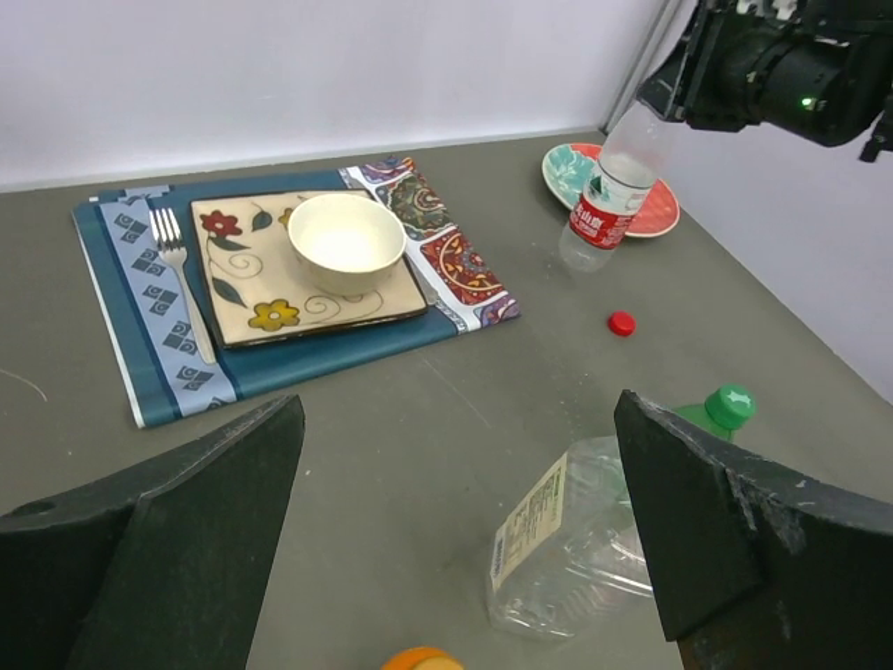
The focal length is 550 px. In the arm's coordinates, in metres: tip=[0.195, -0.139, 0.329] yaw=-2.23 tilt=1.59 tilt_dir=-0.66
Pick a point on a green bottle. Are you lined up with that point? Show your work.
Green bottle: at (730, 408)
Where the gripper would land if it went straight down: (354, 650)
Offset right in the picture ≈ 0.245 m
Offset up in the picture ≈ 0.141 m
Picture right, in the arm's axes = (cos(yaw), sin(yaw)) = (cos(-2.23), sin(-2.23)) = (-0.612, -0.790)
Picture up, in the arm's axes = (-sin(yaw), cos(yaw)) = (0.790, -0.612)
Move = offset right × picture right + offset up × picture up = 0.245 × (-0.612, -0.790) + 0.141 × (0.790, -0.612) = (-0.039, -0.280) m
New position = tip + move = (0.195, -0.139) + (-0.039, -0.280) = (0.156, -0.419) m
Length of the move = √((-0.039)² + (-0.280)²) = 0.283 m
Lined up (within 0.02 m)? 0.283 ≥ 0.02, so no
